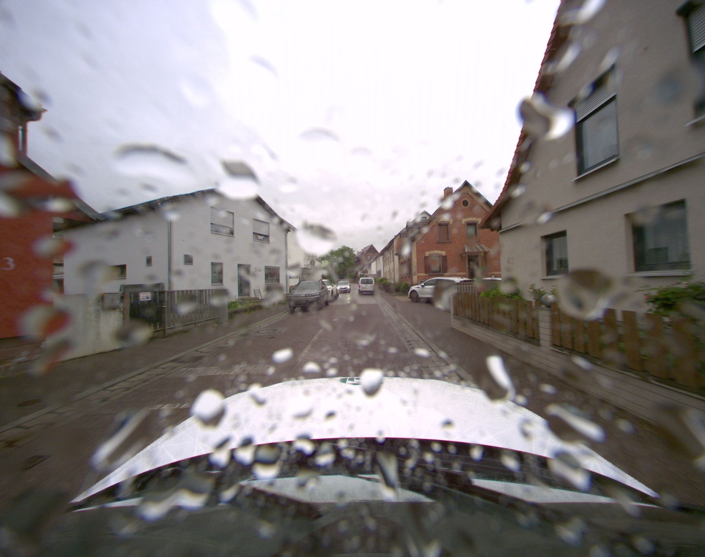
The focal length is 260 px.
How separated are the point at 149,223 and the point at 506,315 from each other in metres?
16.4

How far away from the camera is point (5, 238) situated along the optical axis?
14.9ft

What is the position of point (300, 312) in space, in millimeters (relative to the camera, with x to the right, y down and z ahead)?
(-2989, 1830, 13735)

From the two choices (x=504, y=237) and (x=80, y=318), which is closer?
(x=80, y=318)

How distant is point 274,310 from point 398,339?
9508mm

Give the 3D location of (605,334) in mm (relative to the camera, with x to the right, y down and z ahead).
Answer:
(2759, 628, 2938)

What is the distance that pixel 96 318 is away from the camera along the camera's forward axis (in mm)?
5804

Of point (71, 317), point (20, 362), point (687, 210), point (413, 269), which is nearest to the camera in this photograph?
point (687, 210)

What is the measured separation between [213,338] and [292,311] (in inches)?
265

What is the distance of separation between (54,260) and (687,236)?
34.1ft

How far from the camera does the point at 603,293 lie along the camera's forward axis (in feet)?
15.6

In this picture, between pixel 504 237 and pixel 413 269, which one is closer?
pixel 504 237

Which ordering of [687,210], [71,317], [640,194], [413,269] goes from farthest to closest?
[413,269]
[71,317]
[640,194]
[687,210]

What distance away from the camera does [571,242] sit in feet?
17.8

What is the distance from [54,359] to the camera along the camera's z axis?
5.14 m

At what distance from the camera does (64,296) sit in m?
5.32

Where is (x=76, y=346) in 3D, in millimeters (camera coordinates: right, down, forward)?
(-5807, 1409, 5444)

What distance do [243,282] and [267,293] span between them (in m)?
2.10

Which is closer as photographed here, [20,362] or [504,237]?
[20,362]

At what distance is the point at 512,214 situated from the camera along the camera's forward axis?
7563 millimetres

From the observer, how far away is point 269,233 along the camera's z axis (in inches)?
746

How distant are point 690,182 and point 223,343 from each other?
30.3 ft

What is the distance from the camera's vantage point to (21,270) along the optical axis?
15.5 ft
